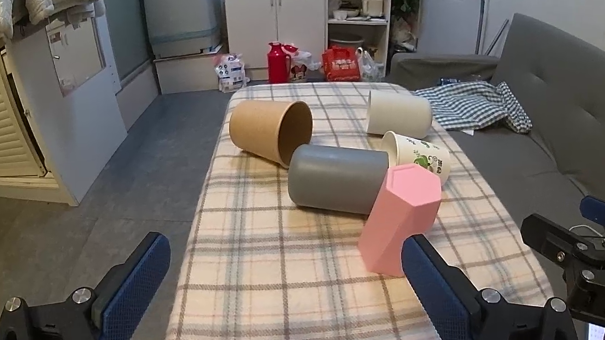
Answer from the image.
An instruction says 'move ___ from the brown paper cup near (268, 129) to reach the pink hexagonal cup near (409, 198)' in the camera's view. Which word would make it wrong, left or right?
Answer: Left.
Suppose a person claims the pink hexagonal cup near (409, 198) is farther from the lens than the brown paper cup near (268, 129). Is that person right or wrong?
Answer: Wrong.
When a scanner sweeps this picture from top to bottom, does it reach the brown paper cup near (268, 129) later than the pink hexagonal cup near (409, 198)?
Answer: No.
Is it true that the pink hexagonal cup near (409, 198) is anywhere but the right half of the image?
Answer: No.
